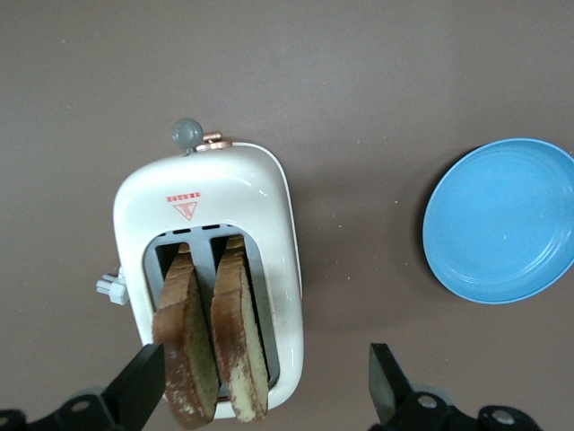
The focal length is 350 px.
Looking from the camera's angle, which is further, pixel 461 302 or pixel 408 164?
pixel 461 302

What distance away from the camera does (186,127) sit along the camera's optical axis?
0.265 m

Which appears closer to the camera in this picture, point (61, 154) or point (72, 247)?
point (61, 154)

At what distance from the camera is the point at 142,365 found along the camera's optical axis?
0.130 metres

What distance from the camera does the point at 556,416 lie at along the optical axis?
0.492 m

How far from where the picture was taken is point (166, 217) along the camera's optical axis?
0.810ft

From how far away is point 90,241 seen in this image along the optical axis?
420mm

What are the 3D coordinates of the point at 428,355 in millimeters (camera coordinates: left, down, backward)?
(-187, 183, -467)

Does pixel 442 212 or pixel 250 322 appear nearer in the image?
pixel 250 322

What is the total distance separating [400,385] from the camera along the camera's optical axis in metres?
0.115

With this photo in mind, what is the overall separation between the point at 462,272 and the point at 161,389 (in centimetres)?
39.0

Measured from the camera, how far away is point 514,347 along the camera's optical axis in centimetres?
46.6

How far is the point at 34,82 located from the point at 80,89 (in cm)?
4.9

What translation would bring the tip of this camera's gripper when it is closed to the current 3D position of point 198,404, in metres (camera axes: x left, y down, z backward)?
(0.048, 0.056, -0.056)

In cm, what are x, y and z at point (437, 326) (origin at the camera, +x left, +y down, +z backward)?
(-19.5, 14.1, -45.6)

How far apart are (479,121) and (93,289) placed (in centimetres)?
50.7

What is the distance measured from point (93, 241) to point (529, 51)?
0.546 metres

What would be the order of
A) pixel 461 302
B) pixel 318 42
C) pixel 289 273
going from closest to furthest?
pixel 289 273 < pixel 318 42 < pixel 461 302

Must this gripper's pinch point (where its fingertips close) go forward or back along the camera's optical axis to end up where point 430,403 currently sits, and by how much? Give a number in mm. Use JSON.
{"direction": "back", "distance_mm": 63}

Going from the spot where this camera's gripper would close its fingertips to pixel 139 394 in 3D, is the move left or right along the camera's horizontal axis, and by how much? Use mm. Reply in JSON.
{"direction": "left", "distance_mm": 45}

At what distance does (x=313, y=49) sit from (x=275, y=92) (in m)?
0.060

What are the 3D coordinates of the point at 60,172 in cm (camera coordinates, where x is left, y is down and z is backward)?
(26.6, -5.4, -40.0)

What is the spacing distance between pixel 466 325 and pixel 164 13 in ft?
1.705

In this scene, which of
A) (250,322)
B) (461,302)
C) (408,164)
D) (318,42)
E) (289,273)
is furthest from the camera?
(461,302)

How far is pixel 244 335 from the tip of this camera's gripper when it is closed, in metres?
0.049

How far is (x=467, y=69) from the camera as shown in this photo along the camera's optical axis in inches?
15.01

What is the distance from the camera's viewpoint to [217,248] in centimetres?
28.2
